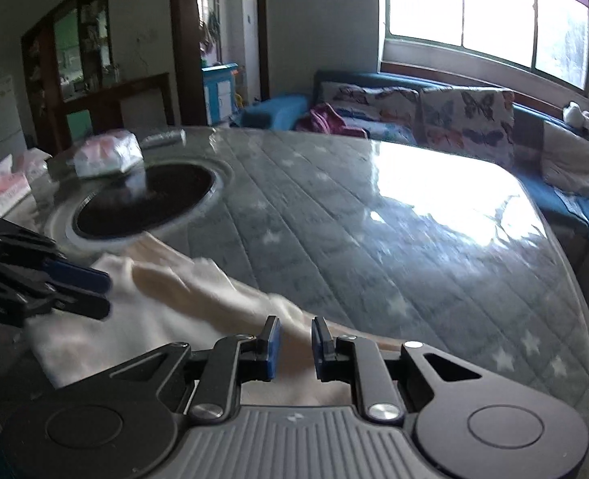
In camera coordinates, the spot at (77, 85) has a depth of 3.35 m.
The distance from the spot at (353, 1) to the spot at (204, 13) is 2.44 m.
In this image, the depth of the spot at (353, 1) is roughly 1.50 m.
